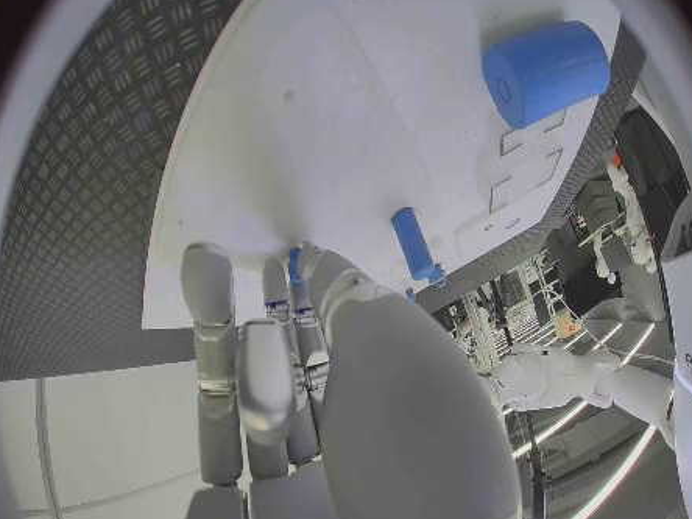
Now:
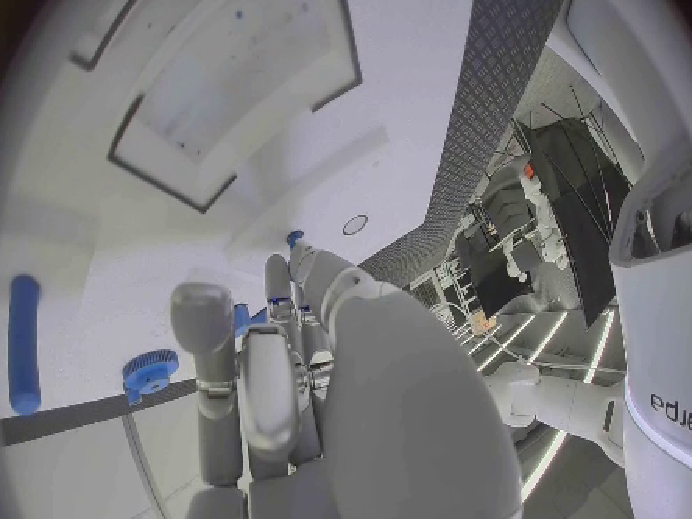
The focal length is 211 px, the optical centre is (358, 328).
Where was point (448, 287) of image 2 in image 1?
[533, 282]
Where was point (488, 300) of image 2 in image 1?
[575, 300]
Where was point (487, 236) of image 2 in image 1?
[575, 228]
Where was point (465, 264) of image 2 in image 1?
[552, 257]
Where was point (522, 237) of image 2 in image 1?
[612, 233]
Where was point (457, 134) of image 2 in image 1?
[580, 150]
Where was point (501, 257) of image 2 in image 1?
[589, 254]
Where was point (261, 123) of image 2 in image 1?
[515, 139]
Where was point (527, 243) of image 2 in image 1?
[616, 240]
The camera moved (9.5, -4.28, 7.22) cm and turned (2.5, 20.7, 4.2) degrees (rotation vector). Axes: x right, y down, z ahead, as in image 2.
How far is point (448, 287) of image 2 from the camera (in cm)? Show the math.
Same point in image 1: (533, 282)
Lens distortion: too large to triangulate
Depth by eye ≈ 297.0 cm
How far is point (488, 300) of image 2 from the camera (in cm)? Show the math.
Same point in image 1: (575, 300)
Lens distortion: too large to triangulate
Depth by eye ≈ 227.7 cm
